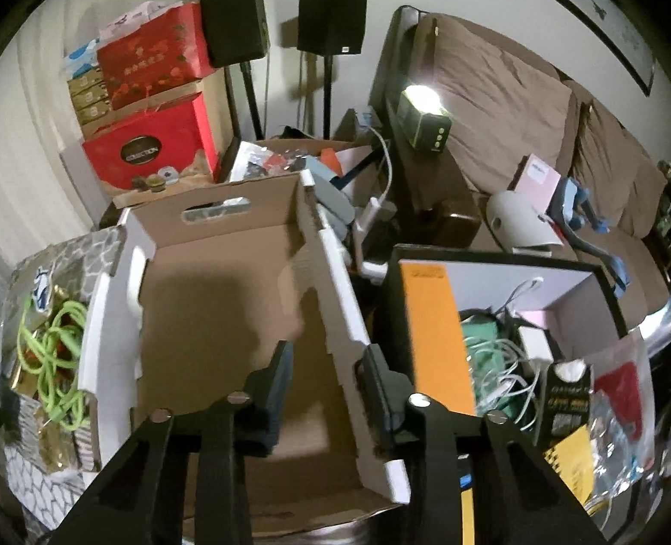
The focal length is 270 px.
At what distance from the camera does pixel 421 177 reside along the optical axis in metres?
0.392

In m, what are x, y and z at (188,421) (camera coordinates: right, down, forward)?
(-0.045, 0.046, 0.062)

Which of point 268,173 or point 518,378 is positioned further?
point 268,173

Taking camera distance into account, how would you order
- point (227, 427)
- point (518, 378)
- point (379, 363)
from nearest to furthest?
point (227, 427) < point (379, 363) < point (518, 378)

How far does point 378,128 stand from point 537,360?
719 millimetres

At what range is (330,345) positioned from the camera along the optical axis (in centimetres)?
17.7

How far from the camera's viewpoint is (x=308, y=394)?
0.537 feet

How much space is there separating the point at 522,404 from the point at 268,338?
0.222 metres

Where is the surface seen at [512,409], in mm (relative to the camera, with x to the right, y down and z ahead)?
(155, 117, 169)

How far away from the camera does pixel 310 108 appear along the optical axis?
0.868 m

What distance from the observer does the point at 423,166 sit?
0.410m

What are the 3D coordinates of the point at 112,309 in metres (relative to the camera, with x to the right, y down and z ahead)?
(-0.166, 0.026, 0.144)

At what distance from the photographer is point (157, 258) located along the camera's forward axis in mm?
218

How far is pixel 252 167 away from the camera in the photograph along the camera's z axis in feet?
1.890

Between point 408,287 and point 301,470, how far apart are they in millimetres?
144

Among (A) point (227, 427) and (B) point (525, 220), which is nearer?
(A) point (227, 427)

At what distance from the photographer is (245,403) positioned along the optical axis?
0.071m

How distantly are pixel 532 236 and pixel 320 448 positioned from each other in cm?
57.0

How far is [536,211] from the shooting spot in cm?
48.3

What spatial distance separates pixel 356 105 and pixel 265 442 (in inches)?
41.64

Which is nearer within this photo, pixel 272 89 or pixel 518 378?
pixel 518 378

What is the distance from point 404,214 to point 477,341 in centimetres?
24.8

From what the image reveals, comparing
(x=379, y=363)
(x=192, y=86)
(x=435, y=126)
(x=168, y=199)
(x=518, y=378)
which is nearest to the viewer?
(x=379, y=363)
